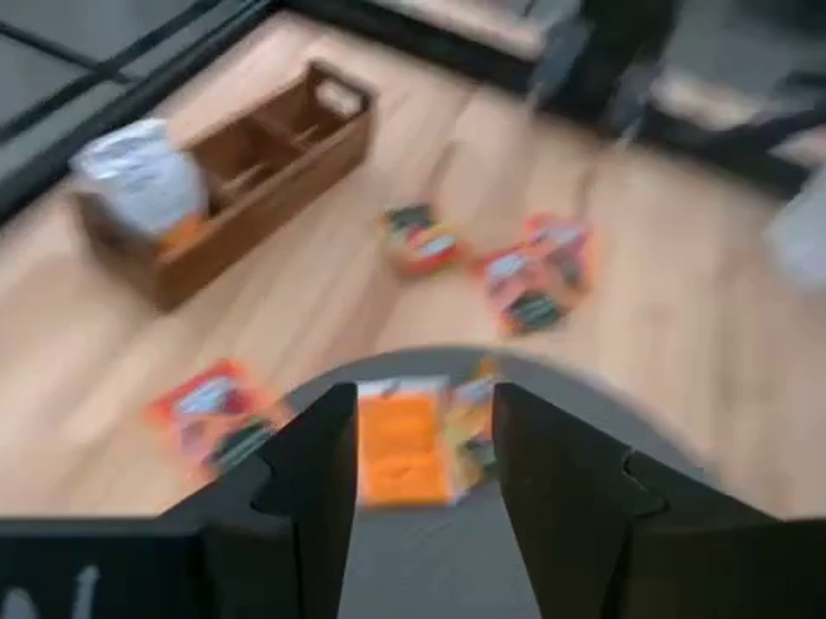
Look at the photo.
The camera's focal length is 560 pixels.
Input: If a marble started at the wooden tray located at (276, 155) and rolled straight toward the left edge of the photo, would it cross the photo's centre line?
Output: No
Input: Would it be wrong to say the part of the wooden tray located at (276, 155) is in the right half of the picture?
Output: Yes
